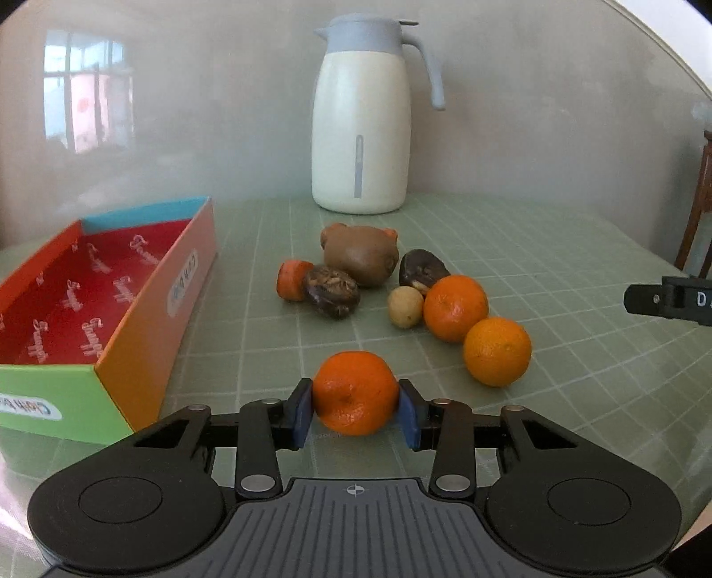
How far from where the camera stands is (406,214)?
0.410 metres

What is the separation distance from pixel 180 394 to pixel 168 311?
1.95 inches

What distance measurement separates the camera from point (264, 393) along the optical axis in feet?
0.551

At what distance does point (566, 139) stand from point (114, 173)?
0.818 meters

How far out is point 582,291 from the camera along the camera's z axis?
0.269 metres

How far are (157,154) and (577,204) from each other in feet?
2.618

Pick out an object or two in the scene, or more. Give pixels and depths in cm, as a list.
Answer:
- box (147,320): 14.4 cm

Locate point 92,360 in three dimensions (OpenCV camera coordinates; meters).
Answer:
(-0.176, 0.035, 0.171)

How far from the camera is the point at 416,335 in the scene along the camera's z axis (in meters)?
0.213

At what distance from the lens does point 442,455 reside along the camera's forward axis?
72 millimetres

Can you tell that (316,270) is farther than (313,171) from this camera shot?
No

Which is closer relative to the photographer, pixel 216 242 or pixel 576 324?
pixel 576 324

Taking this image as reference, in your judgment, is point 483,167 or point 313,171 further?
point 483,167

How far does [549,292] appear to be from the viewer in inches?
10.39

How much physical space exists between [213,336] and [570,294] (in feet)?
0.987

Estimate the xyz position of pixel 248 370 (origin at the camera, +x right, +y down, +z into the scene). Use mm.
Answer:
(-60, 36, 181)

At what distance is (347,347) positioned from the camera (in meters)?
0.202

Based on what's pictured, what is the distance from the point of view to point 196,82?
364 mm
